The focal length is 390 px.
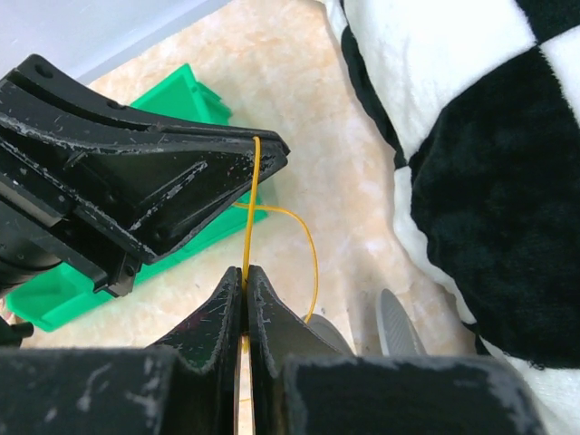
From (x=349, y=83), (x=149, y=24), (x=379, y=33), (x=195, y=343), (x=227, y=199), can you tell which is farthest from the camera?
(x=149, y=24)

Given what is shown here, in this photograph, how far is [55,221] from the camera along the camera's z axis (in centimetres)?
15.4

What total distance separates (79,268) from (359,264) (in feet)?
0.945

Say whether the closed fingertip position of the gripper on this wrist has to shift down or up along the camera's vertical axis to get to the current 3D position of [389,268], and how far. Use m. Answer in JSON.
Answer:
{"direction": "down", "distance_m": 0.029}

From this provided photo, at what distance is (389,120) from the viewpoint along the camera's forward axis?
1.139 ft

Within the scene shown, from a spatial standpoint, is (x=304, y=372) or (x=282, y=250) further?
(x=282, y=250)

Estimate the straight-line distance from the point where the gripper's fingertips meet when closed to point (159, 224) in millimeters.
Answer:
64

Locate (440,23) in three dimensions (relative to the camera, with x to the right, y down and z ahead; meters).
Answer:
(0.084, -0.109, 0.228)

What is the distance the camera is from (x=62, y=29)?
0.514 m

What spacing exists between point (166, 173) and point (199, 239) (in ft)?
0.858

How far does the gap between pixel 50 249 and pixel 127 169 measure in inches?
1.92

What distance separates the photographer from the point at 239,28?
19.28 inches

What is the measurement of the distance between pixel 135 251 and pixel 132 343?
37.1cm

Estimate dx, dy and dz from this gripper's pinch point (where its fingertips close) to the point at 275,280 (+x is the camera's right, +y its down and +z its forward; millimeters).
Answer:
(-1, 48, 286)

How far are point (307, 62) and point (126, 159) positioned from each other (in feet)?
1.102

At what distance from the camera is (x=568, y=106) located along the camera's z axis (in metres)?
0.189

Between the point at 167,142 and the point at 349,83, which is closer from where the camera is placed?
the point at 167,142

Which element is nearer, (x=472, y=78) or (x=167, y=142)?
(x=167, y=142)

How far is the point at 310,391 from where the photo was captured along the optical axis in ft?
0.104

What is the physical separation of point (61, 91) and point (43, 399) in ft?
0.550

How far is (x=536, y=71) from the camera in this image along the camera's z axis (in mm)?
196

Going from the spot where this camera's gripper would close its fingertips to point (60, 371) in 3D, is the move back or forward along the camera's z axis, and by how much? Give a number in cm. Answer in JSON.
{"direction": "back", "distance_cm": 11.7}

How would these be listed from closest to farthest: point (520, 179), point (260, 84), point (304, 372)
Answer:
point (304, 372), point (520, 179), point (260, 84)

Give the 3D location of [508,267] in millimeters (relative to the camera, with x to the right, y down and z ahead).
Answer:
(118, 27, 221)

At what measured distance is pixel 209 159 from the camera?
6.87 inches

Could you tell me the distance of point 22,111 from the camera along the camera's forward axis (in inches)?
5.53

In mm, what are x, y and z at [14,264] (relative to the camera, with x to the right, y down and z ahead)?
(-137, 23, 183)
